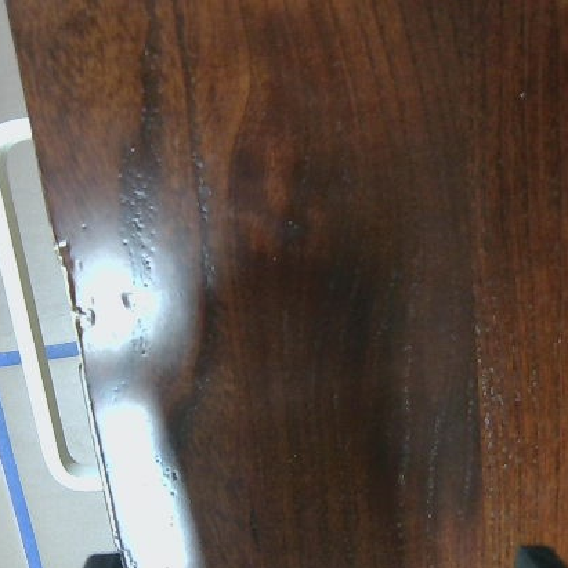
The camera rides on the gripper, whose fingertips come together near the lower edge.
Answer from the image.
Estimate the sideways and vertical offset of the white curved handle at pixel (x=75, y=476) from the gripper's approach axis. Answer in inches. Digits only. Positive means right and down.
(-4.0, 1.0)
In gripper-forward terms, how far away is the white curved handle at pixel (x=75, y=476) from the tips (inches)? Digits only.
5.4
